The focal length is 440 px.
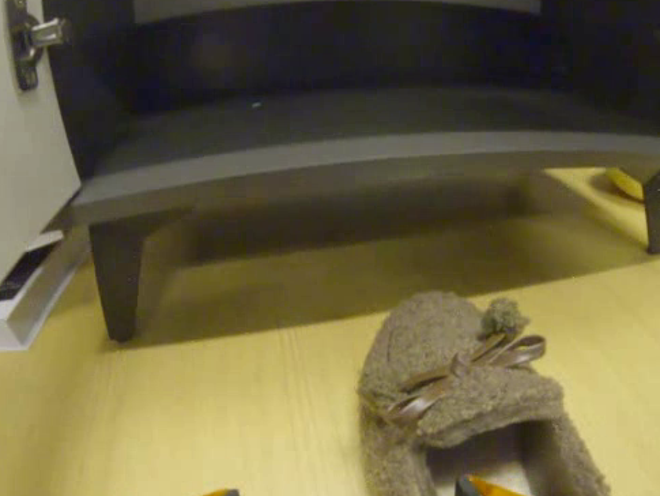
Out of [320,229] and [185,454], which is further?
[320,229]

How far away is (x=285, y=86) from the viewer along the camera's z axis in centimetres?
38.8

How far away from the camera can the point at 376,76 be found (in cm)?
40.2

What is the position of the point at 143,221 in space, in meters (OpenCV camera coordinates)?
(-0.115, -0.020, 0.251)

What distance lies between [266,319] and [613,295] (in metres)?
0.270

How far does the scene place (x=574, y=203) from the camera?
0.422 meters

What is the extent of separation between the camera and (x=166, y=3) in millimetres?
308

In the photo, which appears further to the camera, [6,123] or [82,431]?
[82,431]

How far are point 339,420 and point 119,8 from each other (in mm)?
370

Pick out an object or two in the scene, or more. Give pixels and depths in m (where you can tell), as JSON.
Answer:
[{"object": "small bow", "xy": [459, 369]}, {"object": "wooden floor", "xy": [225, 397], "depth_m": 0.242}]

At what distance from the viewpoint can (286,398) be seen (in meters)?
0.239

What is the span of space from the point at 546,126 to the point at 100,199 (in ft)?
0.925

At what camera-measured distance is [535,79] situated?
41.8 cm

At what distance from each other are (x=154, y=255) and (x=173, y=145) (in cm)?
16.0

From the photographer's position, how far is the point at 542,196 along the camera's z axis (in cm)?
43.6

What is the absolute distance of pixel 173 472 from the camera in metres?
0.196

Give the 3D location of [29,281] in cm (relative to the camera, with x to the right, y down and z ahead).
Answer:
(-26.3, 2.7, 31.5)
